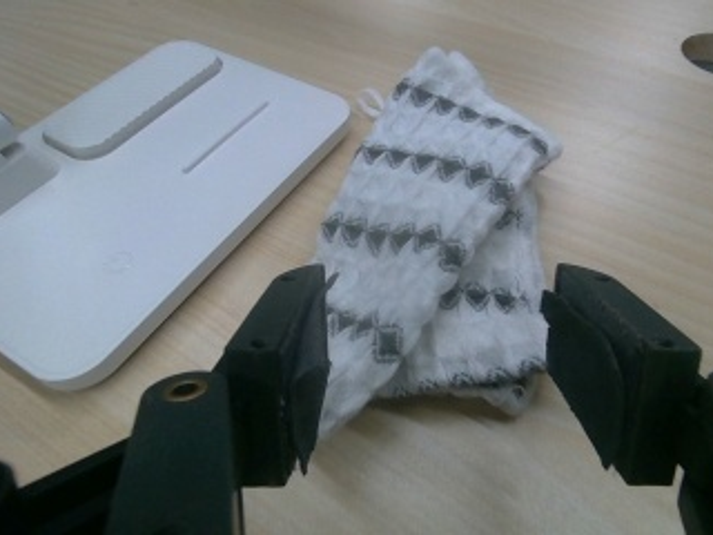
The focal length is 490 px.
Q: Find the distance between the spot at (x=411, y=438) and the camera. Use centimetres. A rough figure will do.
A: About 15 centimetres from the camera.
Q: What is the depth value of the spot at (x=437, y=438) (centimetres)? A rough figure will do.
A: Approximately 15 centimetres.
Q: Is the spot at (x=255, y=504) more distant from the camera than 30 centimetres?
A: Nope
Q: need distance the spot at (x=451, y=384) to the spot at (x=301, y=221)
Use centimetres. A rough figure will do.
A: About 10 centimetres apart.
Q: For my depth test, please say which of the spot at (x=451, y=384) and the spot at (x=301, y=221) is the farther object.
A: Probably the spot at (x=301, y=221).
